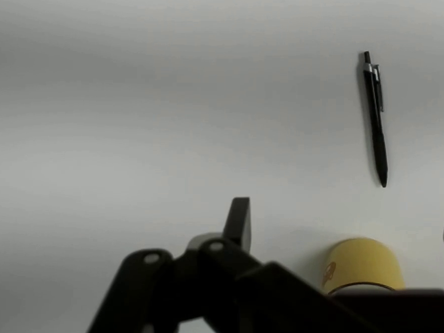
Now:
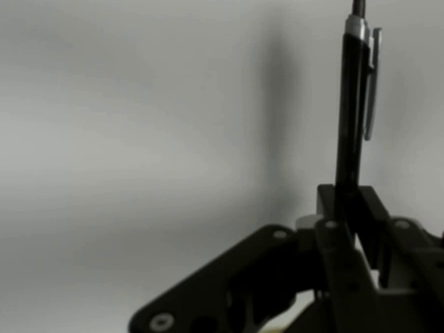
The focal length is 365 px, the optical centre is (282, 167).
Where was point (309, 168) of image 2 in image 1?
[349, 142]
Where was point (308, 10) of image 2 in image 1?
[337, 62]
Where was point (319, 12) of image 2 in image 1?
[342, 63]
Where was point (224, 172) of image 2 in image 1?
[303, 152]
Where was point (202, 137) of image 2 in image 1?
[290, 135]
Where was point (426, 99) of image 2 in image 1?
[406, 96]
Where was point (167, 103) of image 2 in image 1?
[270, 121]
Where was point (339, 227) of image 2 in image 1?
on the gripper
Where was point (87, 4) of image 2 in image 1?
[225, 79]
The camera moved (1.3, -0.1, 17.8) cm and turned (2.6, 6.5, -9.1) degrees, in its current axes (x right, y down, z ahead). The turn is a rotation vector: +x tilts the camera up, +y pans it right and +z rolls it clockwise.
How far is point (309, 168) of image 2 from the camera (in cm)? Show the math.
Match in image 1: (349, 142)
Lens distortion: small
Without the rotation = (349, 142) rotated by (-2.6, -6.5, 9.1) degrees = (309, 166)
Parallax in y = 166 - 168 = -2 px, too small to triangulate
Estimated depth ≈ 20.2 cm
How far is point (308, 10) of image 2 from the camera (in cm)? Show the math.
Match in image 1: (337, 62)
Lens distortion: small
Without the rotation = (337, 62) rotated by (-2.6, -6.5, 9.1) degrees = (309, 87)
Parallax in y = 87 - 10 = 77 px
Pixels from centre = 87 - 167 = -80 px
Depth = (focal length * move down - pixels from centre * move ahead) / parallax = (365 * (-0.1) - (-80) * 17.8) / 77 = (-36.5 - (-1424)) / 77 = 1387.5 / 77 = 18.0 cm
